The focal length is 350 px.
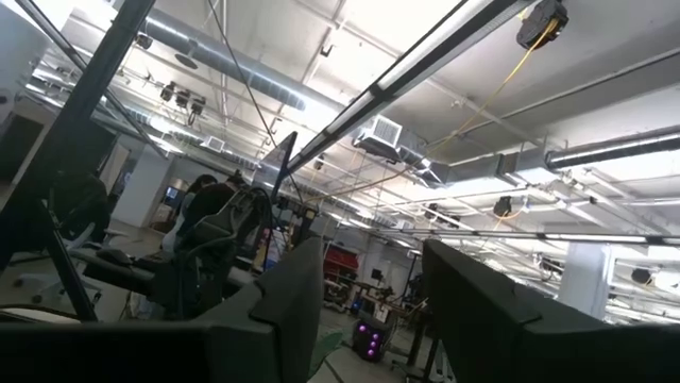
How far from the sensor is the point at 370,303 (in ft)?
15.799

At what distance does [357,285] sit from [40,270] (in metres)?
3.441

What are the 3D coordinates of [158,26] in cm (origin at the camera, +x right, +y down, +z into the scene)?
(-154.0, -142.2, 290.6)

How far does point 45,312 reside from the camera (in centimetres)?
69.4

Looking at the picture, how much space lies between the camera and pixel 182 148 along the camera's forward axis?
4690mm

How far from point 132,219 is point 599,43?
463.4 cm

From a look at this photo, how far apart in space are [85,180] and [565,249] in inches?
217.46

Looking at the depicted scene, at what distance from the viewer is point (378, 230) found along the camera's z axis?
200.60 inches

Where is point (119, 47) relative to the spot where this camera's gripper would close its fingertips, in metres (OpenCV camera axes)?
(-0.437, -0.301, 0.552)

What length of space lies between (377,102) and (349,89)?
0.974 m

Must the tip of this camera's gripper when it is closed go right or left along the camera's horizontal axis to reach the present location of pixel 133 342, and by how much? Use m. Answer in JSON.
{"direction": "left", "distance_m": 0.032}

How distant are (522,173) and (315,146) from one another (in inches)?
80.87

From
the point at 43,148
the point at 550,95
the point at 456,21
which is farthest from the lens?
the point at 550,95

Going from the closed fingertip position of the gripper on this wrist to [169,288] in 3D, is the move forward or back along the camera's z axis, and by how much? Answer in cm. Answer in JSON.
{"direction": "forward", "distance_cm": 38.6}

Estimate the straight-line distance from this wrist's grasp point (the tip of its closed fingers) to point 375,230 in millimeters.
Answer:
5020

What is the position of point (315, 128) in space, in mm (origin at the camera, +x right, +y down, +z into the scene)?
(-293, -759, 4005)

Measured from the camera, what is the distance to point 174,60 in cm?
394.3

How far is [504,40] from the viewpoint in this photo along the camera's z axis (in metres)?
2.285

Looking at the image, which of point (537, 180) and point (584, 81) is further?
point (537, 180)

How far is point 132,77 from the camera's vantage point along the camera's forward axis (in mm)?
4463

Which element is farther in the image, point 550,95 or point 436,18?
point 550,95

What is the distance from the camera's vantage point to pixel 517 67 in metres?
2.320

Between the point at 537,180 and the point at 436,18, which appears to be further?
the point at 537,180

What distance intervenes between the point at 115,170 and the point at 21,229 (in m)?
3.911

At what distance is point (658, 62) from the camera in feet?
6.723

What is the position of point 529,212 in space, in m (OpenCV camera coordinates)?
(2.437, 0.236, 4.426)

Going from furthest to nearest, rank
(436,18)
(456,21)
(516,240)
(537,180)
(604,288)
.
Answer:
1. (516,240)
2. (604,288)
3. (537,180)
4. (436,18)
5. (456,21)
